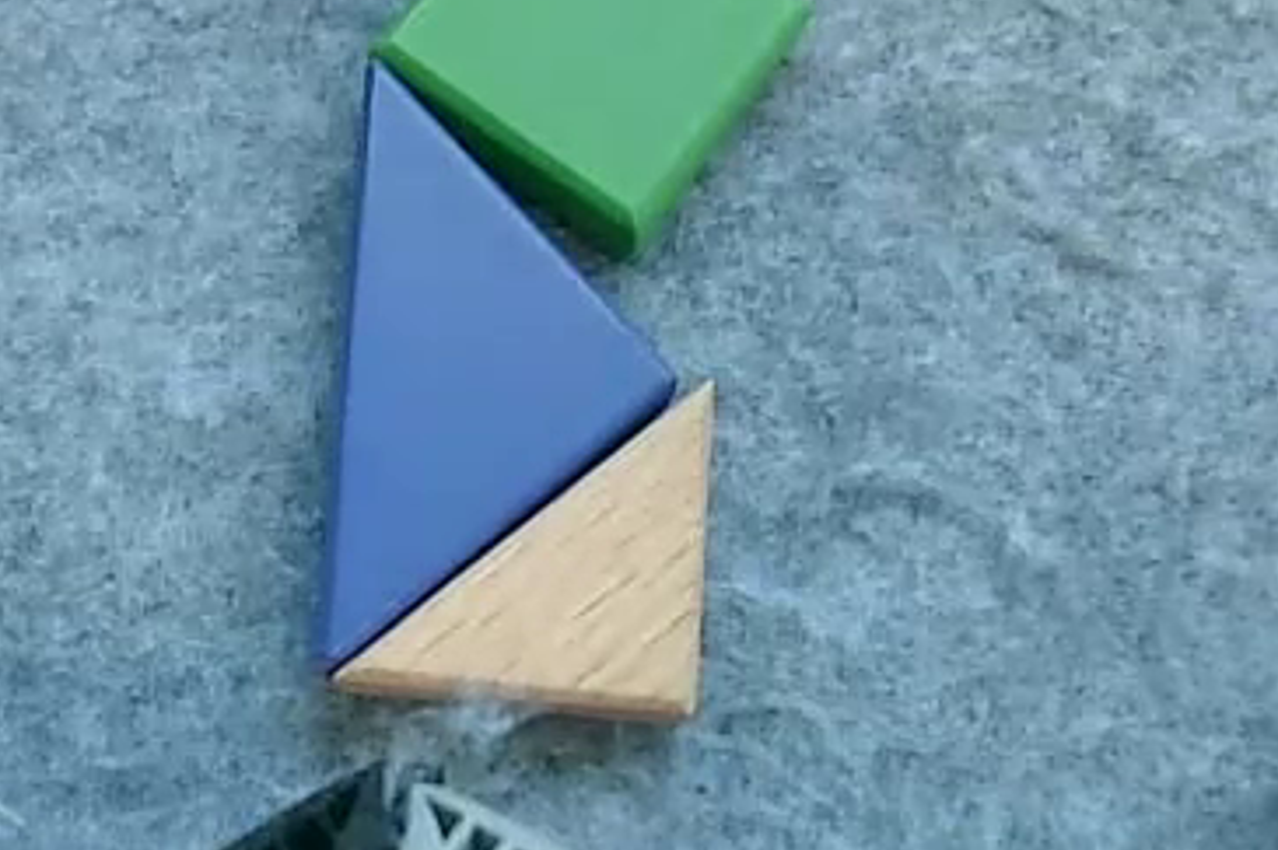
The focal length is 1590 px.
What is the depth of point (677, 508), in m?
0.149
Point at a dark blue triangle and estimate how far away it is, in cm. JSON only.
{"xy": [463, 390], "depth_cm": 15.1}
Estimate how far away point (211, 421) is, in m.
0.152
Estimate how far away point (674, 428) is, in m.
0.151
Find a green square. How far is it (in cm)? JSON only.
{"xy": [596, 36], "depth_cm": 16.0}
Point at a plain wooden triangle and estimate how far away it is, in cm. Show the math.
Pixel: (582, 613)
Edges: (516, 528), (668, 720)
Span in the image = √((668 - 516)² + (720 - 528)²) = 245 px
Actual span ≈ 2.2 cm
Distance = focal length × actual span / span in the image = 1590 × 2.2 / 245 = 14.3 cm
